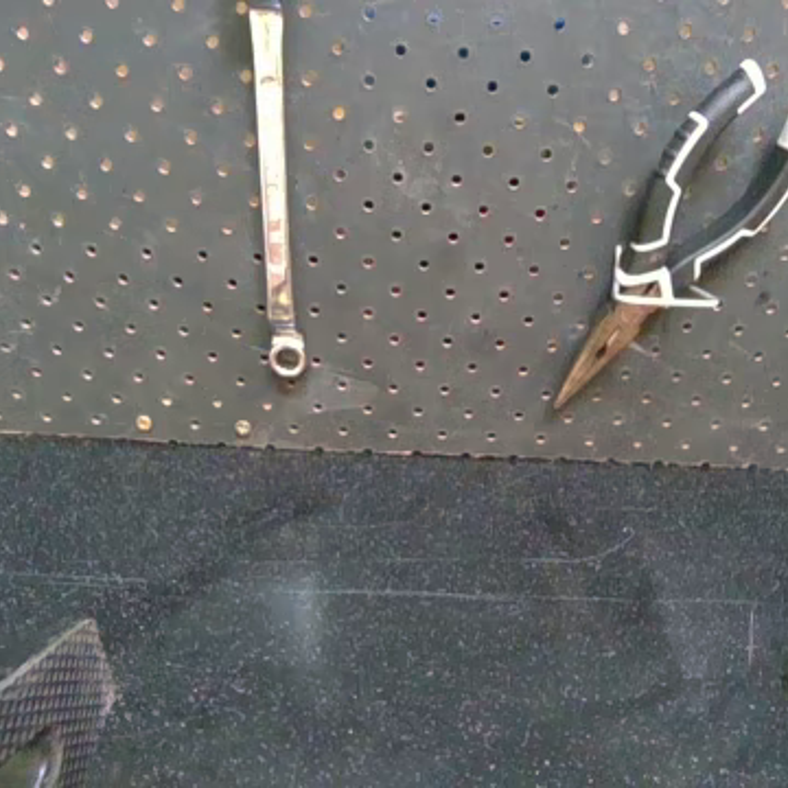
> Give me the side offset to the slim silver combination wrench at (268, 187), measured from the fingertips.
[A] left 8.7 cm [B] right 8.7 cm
A
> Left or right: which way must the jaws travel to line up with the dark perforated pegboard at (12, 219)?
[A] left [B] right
A
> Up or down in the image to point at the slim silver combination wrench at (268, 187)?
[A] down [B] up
B
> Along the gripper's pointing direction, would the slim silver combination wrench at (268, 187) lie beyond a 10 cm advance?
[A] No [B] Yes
B
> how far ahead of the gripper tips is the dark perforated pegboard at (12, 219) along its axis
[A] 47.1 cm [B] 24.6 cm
B
